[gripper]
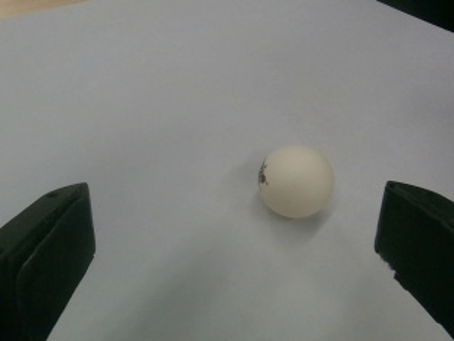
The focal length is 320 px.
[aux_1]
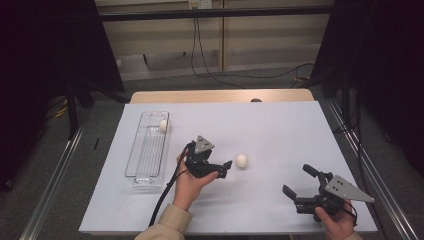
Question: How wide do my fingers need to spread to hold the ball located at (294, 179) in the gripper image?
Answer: Roughly 4 centimetres

